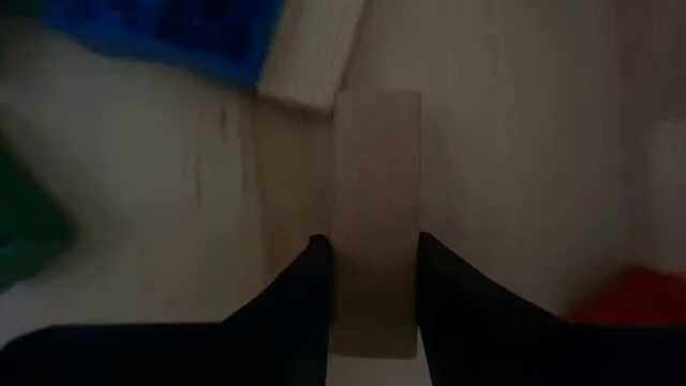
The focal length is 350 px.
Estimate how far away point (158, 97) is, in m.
0.121
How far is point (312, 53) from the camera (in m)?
0.106
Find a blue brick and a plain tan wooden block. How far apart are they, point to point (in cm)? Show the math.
Blue brick: pixel (183, 31), depth ≈ 9.9 cm
Plain tan wooden block: pixel (374, 193), depth ≈ 9.5 cm
Difference across the image ≈ 7.2 cm
Depth difference = 9.9 - 9.5 = 0.4 cm
Distance = sqrt(difference across the image^2 + depth difference^2) = sqrt(7.2^2 + 0.4^2) = 7.2 cm
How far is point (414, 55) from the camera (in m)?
0.121
